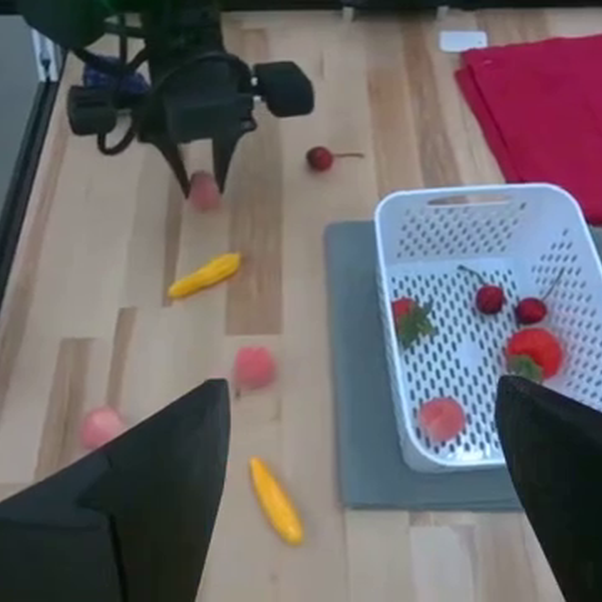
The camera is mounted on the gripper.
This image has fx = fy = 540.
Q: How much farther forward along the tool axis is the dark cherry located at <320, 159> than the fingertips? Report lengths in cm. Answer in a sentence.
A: In the pointing direction, the distance still to close between the jaws and the dark cherry located at <320, 159> is 42.0 cm.
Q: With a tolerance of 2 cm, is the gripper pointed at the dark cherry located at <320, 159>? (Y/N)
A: Y
